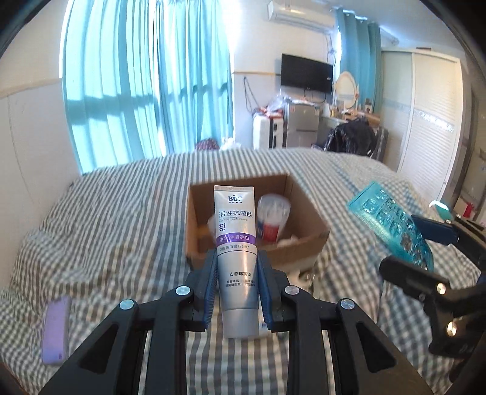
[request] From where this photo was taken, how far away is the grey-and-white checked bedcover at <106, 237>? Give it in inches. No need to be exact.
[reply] Roughly 15 in.
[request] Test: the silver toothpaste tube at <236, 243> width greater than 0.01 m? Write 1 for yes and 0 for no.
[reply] 1
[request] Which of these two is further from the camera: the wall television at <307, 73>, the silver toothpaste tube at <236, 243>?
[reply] The more distant is the wall television.
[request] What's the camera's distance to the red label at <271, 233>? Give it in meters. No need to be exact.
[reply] 0.35 m, roughly.
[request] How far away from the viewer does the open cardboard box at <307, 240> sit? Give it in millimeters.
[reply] 250 mm.
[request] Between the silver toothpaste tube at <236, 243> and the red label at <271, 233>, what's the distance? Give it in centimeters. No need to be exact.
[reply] Straight line: 25 cm.
